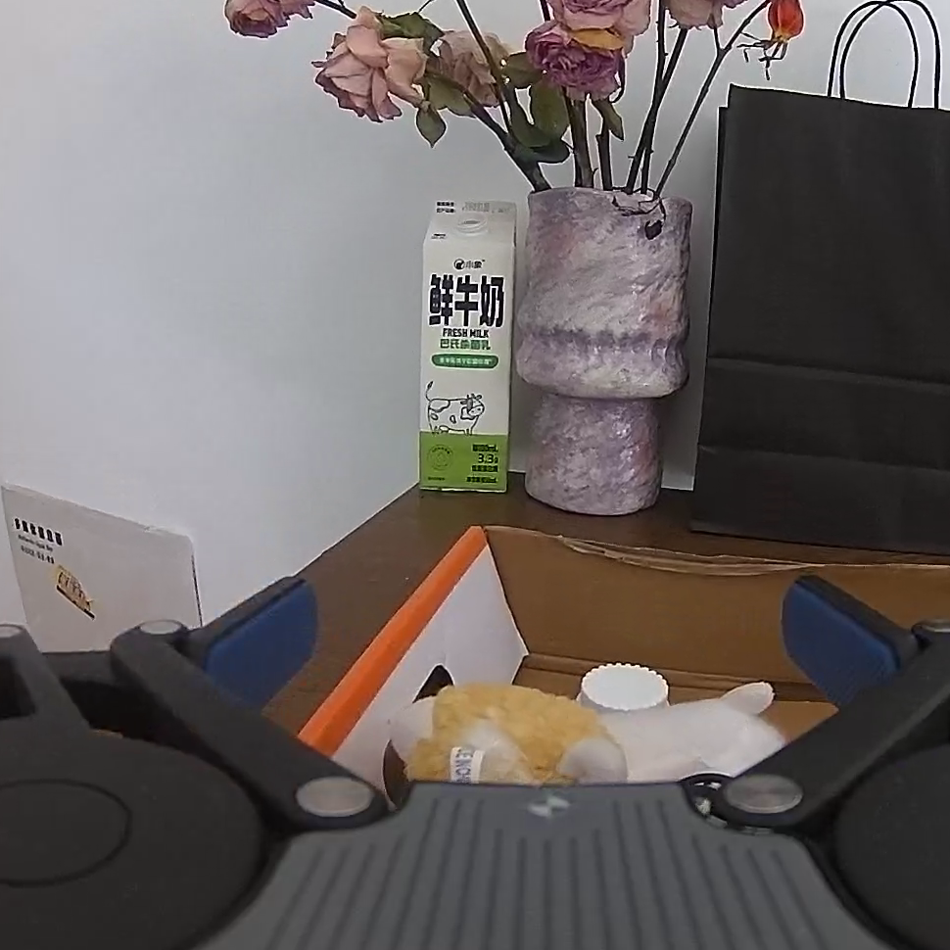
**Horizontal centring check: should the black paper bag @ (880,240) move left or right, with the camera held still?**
Left.

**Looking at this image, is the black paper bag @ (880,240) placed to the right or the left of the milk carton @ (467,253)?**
Right.

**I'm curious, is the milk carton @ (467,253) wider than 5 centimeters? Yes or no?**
Yes.

